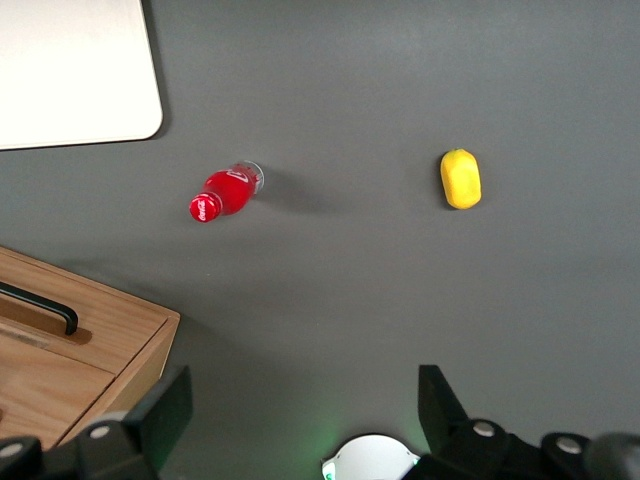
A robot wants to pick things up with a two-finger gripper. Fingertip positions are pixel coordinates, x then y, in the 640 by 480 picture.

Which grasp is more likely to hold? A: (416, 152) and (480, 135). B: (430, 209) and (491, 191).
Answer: B

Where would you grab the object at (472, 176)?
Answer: [[430, 187], [483, 169]]

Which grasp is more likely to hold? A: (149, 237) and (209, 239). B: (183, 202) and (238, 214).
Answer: B

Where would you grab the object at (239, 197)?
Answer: [[201, 179], [233, 216]]

